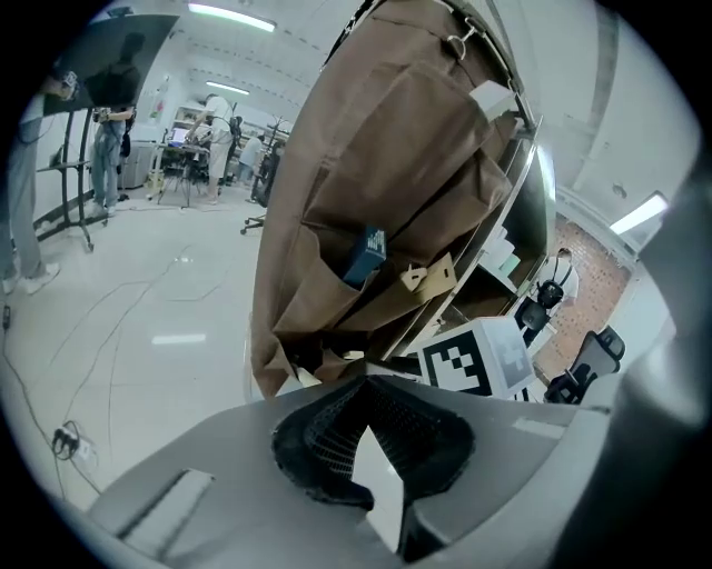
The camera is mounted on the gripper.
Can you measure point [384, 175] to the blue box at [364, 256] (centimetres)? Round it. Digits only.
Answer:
8
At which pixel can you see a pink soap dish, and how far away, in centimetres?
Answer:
not in frame
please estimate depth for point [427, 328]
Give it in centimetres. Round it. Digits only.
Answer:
32
